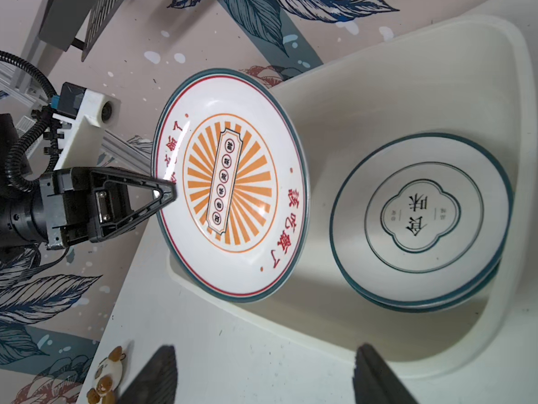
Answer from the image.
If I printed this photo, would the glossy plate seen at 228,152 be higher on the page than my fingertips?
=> Yes.
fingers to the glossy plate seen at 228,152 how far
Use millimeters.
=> ~181 millimeters.
